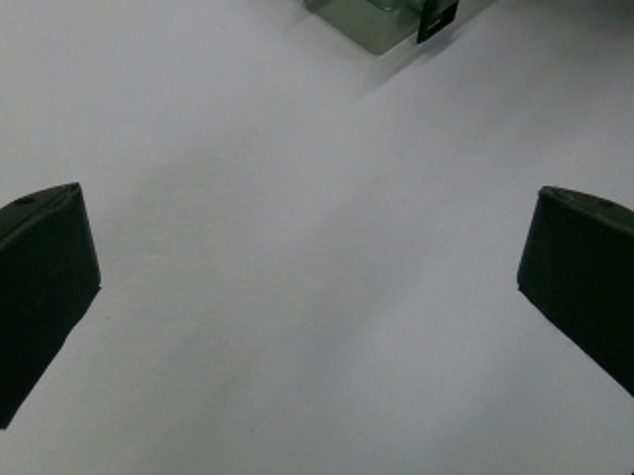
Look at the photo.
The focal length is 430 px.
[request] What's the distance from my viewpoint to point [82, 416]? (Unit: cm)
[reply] 15.7 centimeters
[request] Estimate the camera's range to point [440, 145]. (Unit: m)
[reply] 0.220 meters
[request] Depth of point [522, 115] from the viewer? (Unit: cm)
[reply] 23.1 centimeters
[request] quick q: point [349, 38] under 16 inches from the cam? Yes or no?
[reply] Yes
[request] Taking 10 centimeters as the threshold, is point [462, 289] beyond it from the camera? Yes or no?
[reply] Yes
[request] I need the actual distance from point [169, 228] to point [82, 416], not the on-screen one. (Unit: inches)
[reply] 3.3 inches
